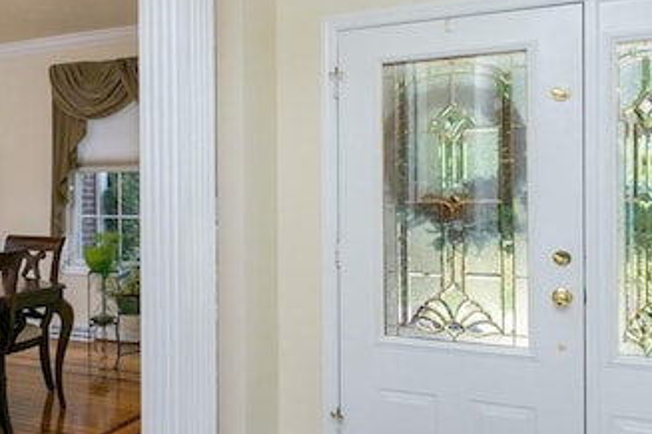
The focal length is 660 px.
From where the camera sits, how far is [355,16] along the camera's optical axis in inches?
119

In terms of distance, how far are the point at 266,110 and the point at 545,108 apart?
1.16 metres

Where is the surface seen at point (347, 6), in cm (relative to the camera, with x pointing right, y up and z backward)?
(9, 97, -304)

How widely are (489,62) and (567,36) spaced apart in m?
0.30

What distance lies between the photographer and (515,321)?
297cm

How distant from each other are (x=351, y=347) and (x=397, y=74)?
1.26 m

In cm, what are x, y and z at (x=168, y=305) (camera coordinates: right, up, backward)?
(-58, -33, -236)

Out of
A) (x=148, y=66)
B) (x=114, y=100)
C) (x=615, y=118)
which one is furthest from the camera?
(x=114, y=100)

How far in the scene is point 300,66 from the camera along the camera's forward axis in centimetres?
312

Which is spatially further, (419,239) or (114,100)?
(114,100)

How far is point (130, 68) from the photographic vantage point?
17.8 ft

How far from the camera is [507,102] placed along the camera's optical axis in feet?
9.63

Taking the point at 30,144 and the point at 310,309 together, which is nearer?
the point at 310,309

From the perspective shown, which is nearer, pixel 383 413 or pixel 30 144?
pixel 383 413

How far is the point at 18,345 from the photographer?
3.75 meters

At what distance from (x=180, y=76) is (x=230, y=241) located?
79 centimetres

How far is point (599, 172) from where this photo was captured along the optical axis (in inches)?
111

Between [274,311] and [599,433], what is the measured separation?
1.39 metres

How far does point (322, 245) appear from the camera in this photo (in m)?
3.13

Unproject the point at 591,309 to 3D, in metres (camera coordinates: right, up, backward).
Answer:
(1.02, -0.36, -2.85)

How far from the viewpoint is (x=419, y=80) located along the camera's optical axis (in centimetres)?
302

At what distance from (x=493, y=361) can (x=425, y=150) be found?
94cm

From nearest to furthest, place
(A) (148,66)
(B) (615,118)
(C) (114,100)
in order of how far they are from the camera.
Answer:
(A) (148,66), (B) (615,118), (C) (114,100)
